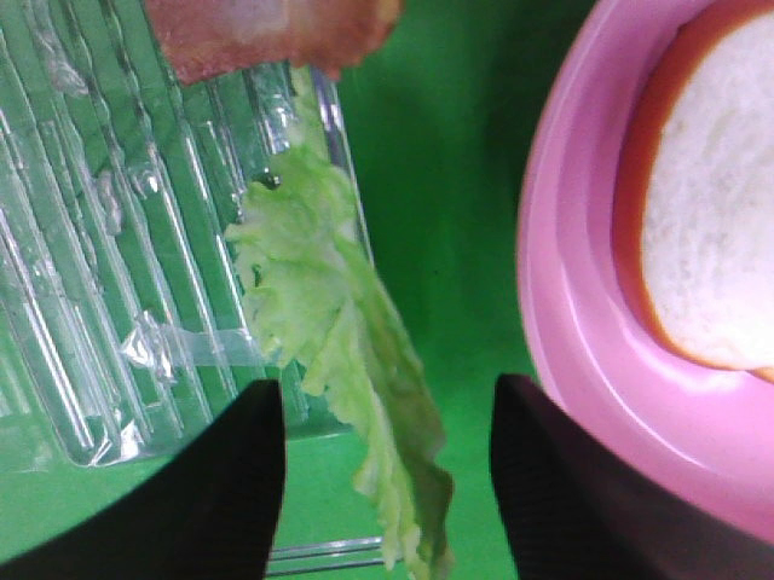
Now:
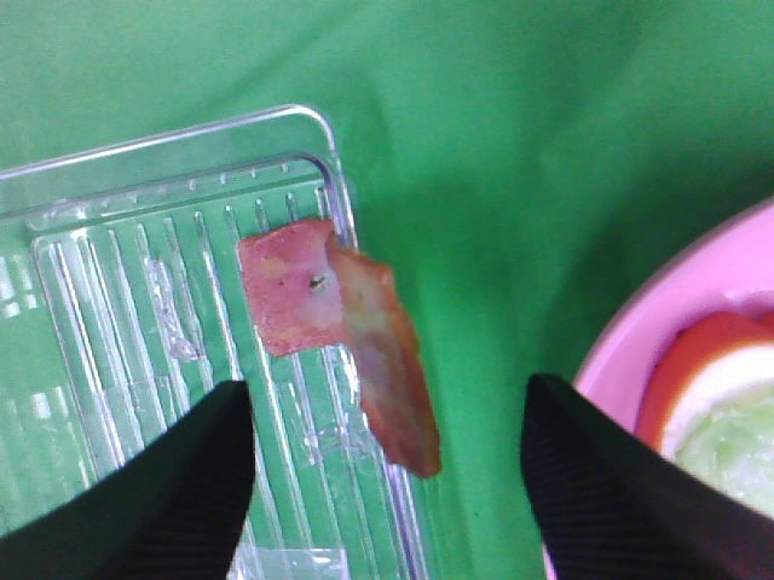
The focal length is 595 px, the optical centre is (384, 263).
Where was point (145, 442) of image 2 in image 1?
[36, 214]
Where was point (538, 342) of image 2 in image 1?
[513, 54]
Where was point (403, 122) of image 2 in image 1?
out of view
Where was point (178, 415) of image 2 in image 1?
[72, 173]
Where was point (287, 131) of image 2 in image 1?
out of view
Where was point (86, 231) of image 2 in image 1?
out of view
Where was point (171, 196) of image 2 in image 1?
out of view
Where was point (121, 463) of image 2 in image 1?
[7, 236]
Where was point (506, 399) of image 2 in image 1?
[472, 131]
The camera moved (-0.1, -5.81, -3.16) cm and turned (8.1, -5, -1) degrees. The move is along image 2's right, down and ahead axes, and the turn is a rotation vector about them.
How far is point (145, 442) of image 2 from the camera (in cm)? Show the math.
Match in image 1: (36, 214)
Lens distortion: small
Without the rotation = (36, 214) rotated by (-8.1, 5, 1) degrees = (103, 293)
Shift in y = 293 − 442 = -149 px
Pixels from centre = 293 − 263 = 30 px
Depth = (focal length × move down − pixels from centre × move ahead) / shift = (595 × (-5.81) − 30 × (-3.16)) / (-149) = (-3456.95 − (-94.8)) / (-149) = -3362.15 / (-149) = 22.6 cm
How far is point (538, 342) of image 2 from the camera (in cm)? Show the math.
Match in image 1: (513, 54)
Lens distortion: small
Without the rotation = (513, 54) rotated by (-8.1, 5, 1) degrees = (565, 144)
Shift in y = 144 − 342 = -198 px
Pixels from centre = 144 − 263 = -119 px
Depth = (focal length × move down − pixels from centre × move ahead) / shift = (595 × (-5.81) − (-119) × (-3.16)) / (-198) = (-3456.95 − 376.04) / (-198) = -3832.99 / (-198) = 19.4 cm
